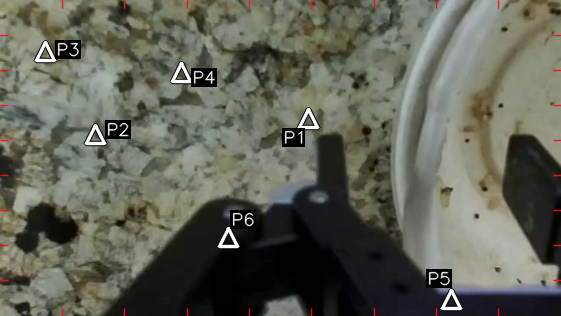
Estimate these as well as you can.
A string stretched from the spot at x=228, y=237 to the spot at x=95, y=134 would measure 15.2 cm.
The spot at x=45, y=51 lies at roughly 23.0 cm from the camera.
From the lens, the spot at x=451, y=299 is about 9.1 cm away.
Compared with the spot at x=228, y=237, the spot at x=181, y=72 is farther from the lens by 12.4 cm.
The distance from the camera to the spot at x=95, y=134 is 24.4 cm.
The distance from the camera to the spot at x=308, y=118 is 24.5 cm.
